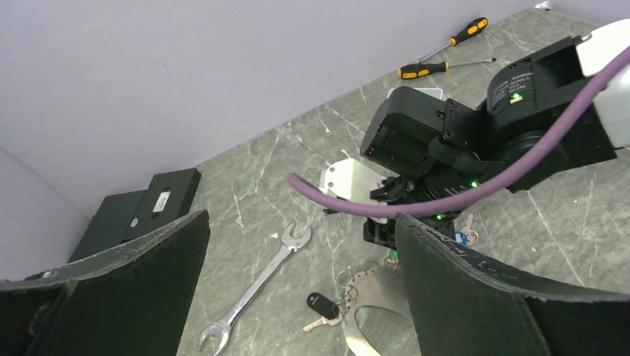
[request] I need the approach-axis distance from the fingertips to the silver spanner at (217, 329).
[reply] About 3.4 centimetres.
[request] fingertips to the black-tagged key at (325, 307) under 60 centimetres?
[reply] Yes
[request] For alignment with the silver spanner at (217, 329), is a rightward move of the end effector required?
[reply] No
